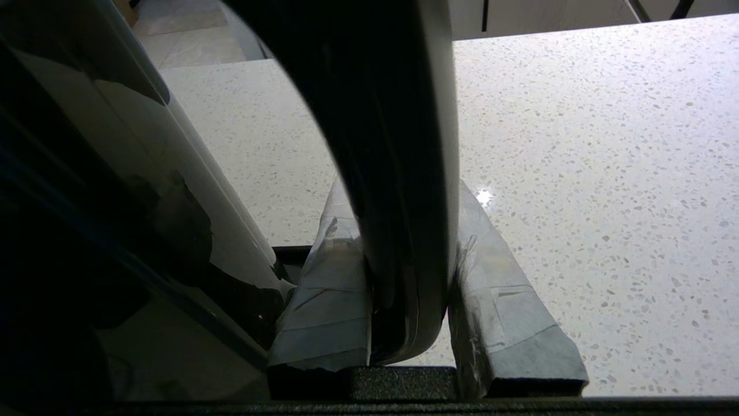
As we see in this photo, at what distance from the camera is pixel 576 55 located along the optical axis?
0.330 m

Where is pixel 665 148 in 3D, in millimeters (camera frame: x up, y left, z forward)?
(44, -209, 261)

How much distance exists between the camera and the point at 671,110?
278mm

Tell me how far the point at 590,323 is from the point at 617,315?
1.6 cm

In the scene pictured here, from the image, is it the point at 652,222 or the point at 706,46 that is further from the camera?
the point at 706,46

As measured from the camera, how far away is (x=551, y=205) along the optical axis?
0.826 ft

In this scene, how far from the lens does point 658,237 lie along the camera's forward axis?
0.227m

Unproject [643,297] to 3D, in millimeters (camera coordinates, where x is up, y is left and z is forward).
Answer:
(-50, -156, 210)

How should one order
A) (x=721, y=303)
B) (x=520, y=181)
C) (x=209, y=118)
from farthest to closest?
1. (x=209, y=118)
2. (x=520, y=181)
3. (x=721, y=303)

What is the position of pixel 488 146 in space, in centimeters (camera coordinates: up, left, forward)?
(4.9, -9.1, 29.0)

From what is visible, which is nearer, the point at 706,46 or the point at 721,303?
the point at 721,303

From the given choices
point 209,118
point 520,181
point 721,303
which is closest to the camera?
point 721,303

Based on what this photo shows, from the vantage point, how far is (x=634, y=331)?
0.201 metres

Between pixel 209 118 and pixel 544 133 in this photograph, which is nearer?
pixel 544 133

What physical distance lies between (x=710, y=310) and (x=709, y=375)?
36 mm

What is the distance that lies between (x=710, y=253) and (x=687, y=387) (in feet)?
0.270

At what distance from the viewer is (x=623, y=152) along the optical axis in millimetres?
264

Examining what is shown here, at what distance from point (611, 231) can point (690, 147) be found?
9.5cm

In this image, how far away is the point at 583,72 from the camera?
12.44 inches

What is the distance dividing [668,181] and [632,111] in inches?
2.64

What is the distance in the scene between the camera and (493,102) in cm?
31.5

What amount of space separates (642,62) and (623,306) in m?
0.223

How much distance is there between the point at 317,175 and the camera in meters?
0.303
